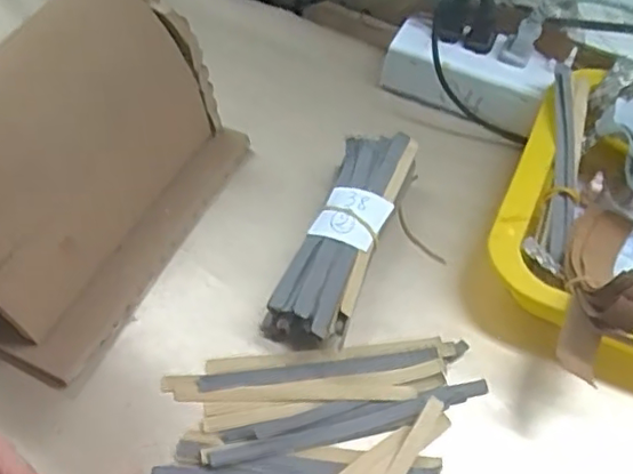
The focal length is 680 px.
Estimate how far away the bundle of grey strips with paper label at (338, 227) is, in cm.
41.2
